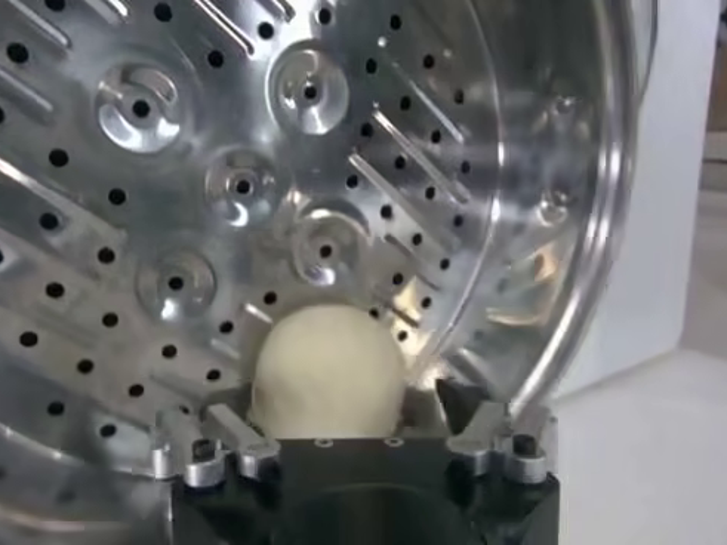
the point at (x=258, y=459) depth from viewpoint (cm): 14.4
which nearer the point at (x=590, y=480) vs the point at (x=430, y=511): point at (x=430, y=511)
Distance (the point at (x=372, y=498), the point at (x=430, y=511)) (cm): 1.6
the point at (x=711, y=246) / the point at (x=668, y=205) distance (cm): 60.1
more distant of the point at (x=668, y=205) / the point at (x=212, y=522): point at (x=668, y=205)
